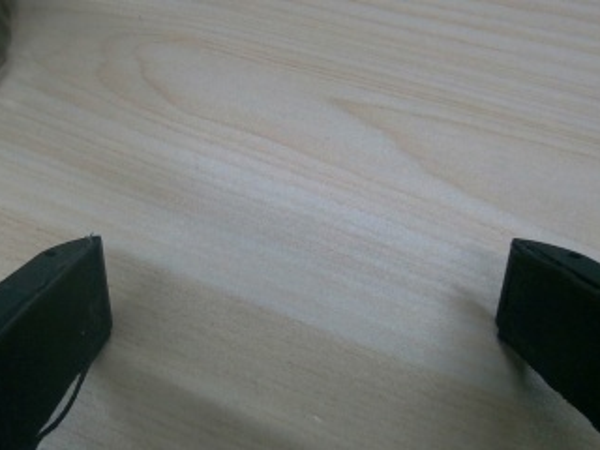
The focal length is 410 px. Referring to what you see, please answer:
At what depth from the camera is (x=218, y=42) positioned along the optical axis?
0.141 meters

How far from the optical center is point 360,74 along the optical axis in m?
0.137

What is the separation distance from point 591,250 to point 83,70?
161 millimetres

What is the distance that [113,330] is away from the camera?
93 mm

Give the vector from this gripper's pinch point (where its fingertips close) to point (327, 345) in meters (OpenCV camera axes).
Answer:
(0.007, 0.022, -0.017)

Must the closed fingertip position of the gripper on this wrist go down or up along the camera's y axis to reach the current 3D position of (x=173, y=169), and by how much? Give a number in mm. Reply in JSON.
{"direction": "up", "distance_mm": 22}

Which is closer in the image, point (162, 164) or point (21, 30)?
point (162, 164)

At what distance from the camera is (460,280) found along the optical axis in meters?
0.106

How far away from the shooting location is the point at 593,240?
11.5 centimetres

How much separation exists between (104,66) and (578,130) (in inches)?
6.04

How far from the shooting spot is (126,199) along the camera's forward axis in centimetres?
11.0

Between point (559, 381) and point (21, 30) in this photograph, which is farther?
point (21, 30)

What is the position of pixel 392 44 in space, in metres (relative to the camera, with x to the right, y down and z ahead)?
(0.032, -0.063, 0.145)

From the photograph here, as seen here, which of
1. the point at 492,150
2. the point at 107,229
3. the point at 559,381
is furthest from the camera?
the point at 492,150

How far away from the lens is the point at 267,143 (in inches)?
4.79

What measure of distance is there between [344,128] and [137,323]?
0.266 ft

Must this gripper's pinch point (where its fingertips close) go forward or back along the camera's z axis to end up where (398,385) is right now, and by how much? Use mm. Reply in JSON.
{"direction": "back", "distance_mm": 19}

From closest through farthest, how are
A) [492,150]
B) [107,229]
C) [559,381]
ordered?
[559,381] < [107,229] < [492,150]

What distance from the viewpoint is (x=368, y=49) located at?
14.3 centimetres

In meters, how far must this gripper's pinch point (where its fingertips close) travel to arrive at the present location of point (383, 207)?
0.026

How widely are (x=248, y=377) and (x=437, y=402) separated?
42 mm

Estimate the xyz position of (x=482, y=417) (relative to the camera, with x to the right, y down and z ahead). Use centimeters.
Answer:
(4.0, 4.2, 9.2)

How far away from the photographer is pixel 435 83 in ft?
0.452

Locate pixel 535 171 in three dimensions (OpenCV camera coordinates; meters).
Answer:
(0.068, -0.016, 0.124)

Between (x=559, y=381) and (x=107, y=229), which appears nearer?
(x=559, y=381)

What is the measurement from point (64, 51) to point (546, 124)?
0.526ft

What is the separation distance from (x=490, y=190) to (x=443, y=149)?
18 mm
